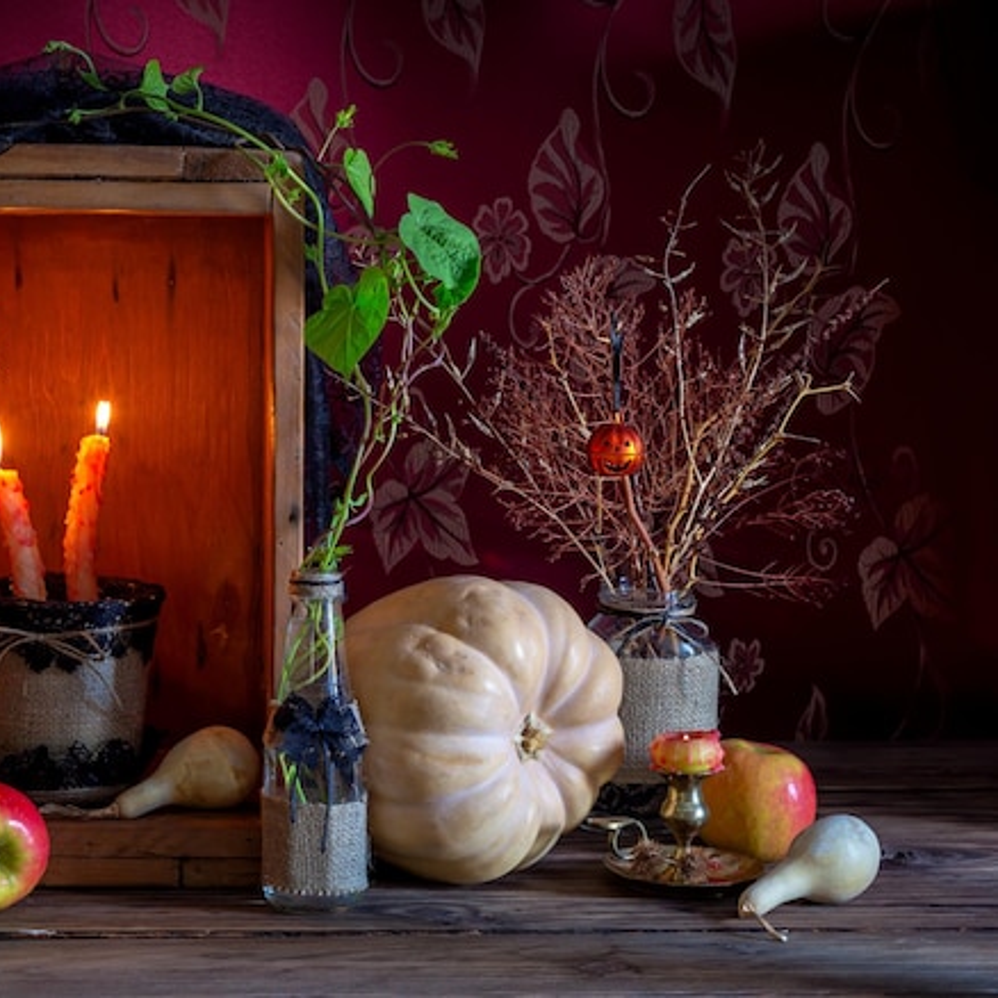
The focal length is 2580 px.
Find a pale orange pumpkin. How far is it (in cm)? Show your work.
Position in the image: (479, 723)
Edge pixels: (477, 882), (481, 577)
Apparent span = √((481 - 477)² + (882 - 577)²) = 305 px
Actual span ≈ 16.9 cm
Distance from the camera = focal length · actual span / apparent span = 2580 · 16.9 / 305 = 143.0 cm
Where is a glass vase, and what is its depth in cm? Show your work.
Position in the image: (313, 762)
Edge pixels: (313, 910), (315, 573)
Apparent span = √((315 - 313)² + (910 - 573)²) = 337 px
Actual span ≈ 18.3 cm
Distance from the camera = focal length · actual span / apparent span = 2580 · 18.3 / 337 = 140.1 cm
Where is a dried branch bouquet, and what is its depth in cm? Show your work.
Position in the image: (673, 411)
Edge pixels: (536, 534), (828, 270)
Apparent span = √((828 - 536)² + (534 - 270)²) = 394 px
Actual span ≈ 25.4 cm
Distance from the camera = focal length · actual span / apparent span = 2580 · 25.4 / 394 = 166.3 cm
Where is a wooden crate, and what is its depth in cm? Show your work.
Position in the image: (169, 379)
Edge pixels: (101, 146), (183, 857)
Apparent span = √((183 - 101)² + (857 - 146)²) = 716 px
Actual span ≈ 45.8 cm
Distance from the camera = focal length · actual span / apparent span = 2580 · 45.8 / 716 = 165.0 cm
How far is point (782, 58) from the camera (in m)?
1.745
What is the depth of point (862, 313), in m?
1.764
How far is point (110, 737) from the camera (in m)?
1.489
